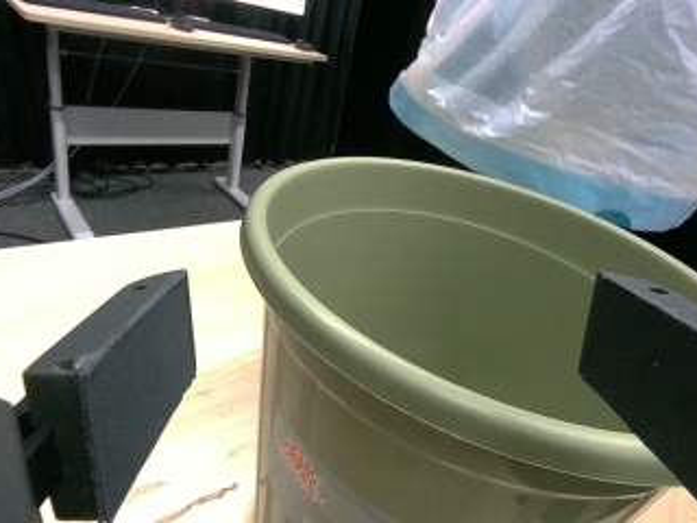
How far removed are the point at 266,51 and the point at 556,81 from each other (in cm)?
166.4

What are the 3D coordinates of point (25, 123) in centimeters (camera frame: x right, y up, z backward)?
(-135.6, 58.0, -196.0)

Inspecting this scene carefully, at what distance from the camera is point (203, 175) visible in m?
2.50

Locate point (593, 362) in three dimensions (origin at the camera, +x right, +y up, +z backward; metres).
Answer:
(0.051, -0.021, -0.098)

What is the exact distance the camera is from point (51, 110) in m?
1.67

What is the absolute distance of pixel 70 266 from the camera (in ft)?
1.50

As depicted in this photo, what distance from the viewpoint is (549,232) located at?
0.889 ft

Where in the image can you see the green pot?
(451, 360)

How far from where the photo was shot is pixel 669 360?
3.05 inches

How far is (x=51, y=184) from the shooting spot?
2.06 metres

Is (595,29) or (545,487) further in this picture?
(595,29)

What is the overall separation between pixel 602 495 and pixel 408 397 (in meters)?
0.07

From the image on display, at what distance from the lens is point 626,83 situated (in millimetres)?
250

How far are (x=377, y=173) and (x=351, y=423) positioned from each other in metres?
0.16

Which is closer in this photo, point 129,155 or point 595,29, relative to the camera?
point 595,29

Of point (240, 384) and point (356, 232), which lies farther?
point (240, 384)

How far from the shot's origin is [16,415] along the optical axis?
60 mm

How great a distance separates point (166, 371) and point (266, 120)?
2614 mm
